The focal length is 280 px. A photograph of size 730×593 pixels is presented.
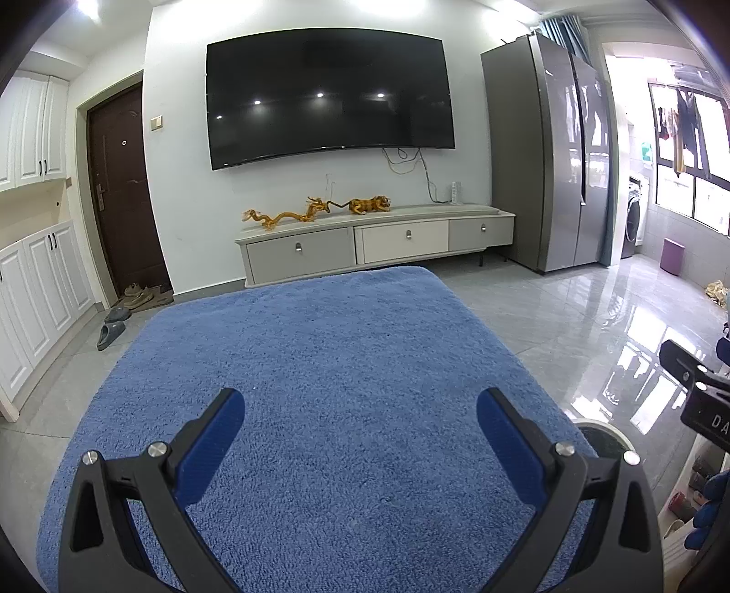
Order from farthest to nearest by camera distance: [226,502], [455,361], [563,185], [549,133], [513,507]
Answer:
1. [563,185]
2. [549,133]
3. [455,361]
4. [226,502]
5. [513,507]

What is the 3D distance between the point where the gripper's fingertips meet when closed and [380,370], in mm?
176

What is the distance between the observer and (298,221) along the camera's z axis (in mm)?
1557

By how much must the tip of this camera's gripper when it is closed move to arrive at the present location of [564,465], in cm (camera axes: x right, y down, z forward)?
(5.7, 0.9, -7.7)

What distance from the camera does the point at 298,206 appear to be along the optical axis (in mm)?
1616

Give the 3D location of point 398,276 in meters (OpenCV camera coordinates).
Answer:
(0.071, -0.058, 0.519)

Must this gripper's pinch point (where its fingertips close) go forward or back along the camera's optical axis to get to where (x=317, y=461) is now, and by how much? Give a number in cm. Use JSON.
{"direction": "forward", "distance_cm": 7.5}

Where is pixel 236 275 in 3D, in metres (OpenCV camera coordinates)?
(-0.810, -0.208, 1.694)

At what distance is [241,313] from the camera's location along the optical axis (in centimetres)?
44.5

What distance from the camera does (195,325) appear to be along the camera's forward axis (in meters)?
0.427

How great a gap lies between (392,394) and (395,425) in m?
0.039

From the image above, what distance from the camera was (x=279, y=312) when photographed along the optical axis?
0.436m

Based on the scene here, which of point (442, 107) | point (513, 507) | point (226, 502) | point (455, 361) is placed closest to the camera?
point (513, 507)

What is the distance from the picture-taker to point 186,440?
67 millimetres

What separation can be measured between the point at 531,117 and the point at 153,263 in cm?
309.4

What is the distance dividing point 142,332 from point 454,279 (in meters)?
1.615

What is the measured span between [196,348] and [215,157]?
4.672ft

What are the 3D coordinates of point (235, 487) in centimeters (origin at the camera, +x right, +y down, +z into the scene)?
(-10.3, 14.8, 17.8)

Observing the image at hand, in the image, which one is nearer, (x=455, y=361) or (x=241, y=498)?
(x=241, y=498)

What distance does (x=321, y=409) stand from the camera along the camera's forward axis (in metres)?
0.257

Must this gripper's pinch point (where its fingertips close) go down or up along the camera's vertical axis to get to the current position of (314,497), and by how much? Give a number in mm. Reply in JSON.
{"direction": "down", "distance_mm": 109}

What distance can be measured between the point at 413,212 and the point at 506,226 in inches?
28.62

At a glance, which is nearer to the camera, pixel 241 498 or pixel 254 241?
pixel 241 498

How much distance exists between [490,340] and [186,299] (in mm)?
1889

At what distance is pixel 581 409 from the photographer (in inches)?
27.02

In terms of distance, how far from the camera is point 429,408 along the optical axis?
0.247 meters

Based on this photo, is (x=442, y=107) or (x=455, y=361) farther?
(x=442, y=107)
